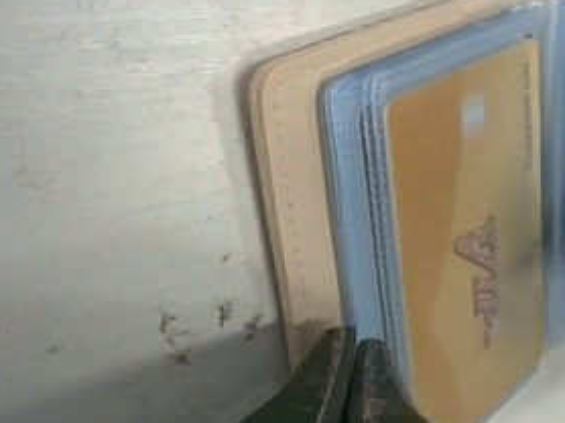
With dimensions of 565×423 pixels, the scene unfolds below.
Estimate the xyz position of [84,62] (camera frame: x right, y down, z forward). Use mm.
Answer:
(-27, -20, 115)

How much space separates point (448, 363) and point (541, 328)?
42 mm

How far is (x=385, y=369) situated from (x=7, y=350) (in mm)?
54

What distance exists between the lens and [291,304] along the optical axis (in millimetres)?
148

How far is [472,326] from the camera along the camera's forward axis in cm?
17.9

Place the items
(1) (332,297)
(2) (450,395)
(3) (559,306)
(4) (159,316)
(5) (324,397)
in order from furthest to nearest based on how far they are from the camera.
1. (3) (559,306)
2. (2) (450,395)
3. (1) (332,297)
4. (4) (159,316)
5. (5) (324,397)

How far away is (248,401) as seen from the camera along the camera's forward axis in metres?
0.149

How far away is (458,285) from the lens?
172mm

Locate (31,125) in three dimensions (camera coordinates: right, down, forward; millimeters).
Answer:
(-33, -11, 112)

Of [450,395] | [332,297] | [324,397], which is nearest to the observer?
[324,397]

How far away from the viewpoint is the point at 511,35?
169 millimetres

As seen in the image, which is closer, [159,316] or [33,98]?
[33,98]

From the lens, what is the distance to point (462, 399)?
18.1 cm

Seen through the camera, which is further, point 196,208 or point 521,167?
point 521,167

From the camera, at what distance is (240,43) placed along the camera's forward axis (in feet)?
0.435

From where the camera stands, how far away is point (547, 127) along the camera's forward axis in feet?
0.607

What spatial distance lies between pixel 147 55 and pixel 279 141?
2.8 cm

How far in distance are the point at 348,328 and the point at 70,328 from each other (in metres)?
0.050

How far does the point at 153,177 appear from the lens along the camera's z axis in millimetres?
126

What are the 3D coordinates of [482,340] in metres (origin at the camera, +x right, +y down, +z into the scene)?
(0.047, 0.030, 0.183)

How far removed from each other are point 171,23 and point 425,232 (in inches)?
2.63

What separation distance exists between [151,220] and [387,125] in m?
0.047

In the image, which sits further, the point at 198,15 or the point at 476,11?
the point at 476,11
